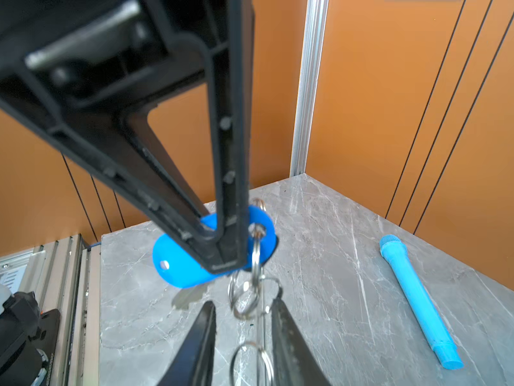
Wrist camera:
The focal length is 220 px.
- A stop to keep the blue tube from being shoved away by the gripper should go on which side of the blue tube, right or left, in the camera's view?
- Right.
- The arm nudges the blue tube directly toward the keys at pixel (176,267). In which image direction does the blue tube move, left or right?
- Left.
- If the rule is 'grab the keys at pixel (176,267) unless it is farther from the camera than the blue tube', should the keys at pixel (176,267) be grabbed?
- Yes.
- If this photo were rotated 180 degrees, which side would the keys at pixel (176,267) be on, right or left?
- Right.
